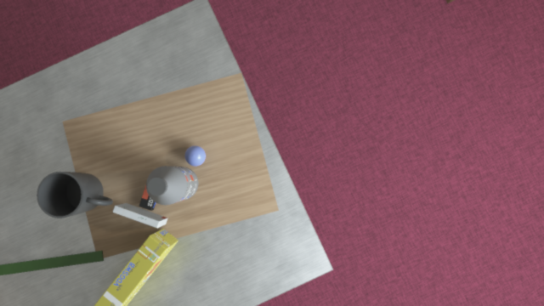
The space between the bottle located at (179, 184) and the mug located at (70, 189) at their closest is 0.094 metres.
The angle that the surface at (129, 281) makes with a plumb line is 90 deg.
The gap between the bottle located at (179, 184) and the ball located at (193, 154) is 0.009 metres.
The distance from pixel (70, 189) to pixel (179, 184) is 0.300 metres.
